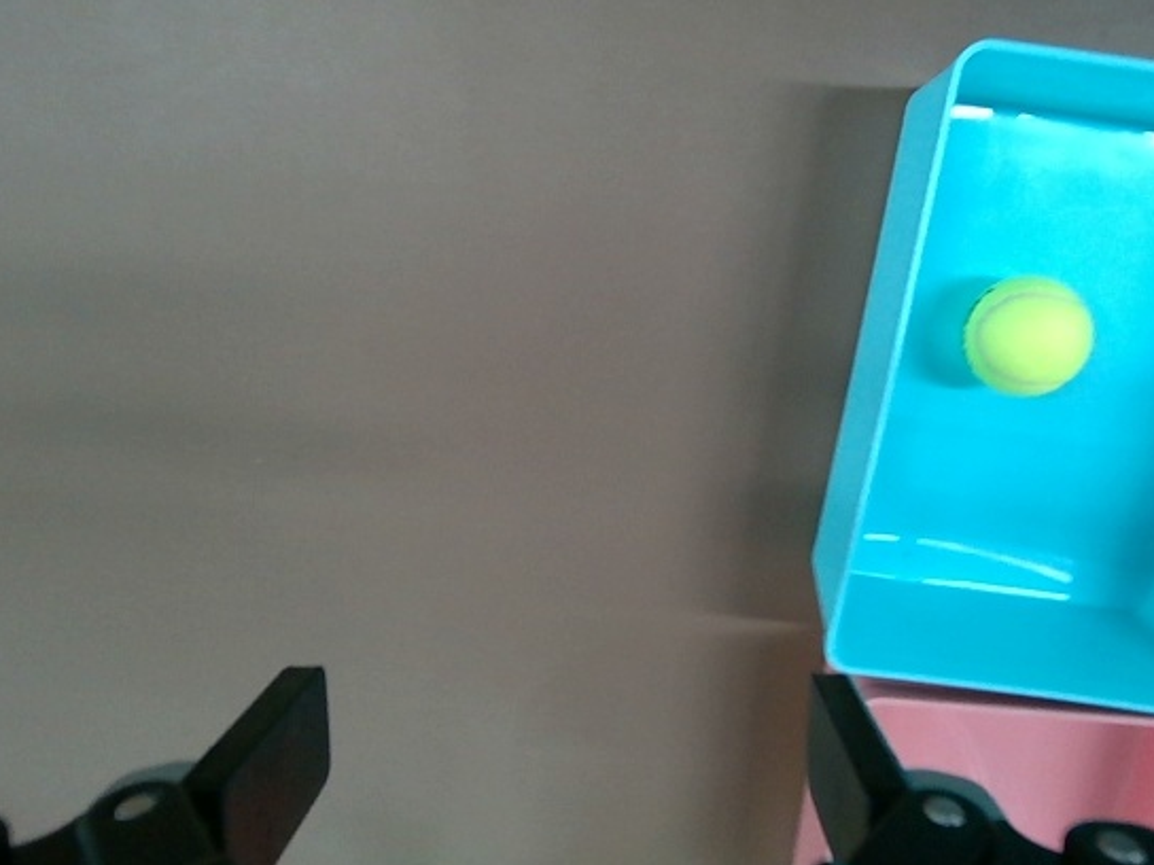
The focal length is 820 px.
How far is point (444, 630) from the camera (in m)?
0.538
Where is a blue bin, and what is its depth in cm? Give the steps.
Pixel: (879, 431)
Opposite edges: (1042, 698), (1127, 57)
Span in pixels = sqrt((1127 - 1042)^2 + (698 - 57)^2) = 647 px
Real span: about 31.7 cm
Depth = focal length * real span / span in pixels = 820 * 31.7 / 647 = 40.2 cm
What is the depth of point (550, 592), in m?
0.530
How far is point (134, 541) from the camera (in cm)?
52.8
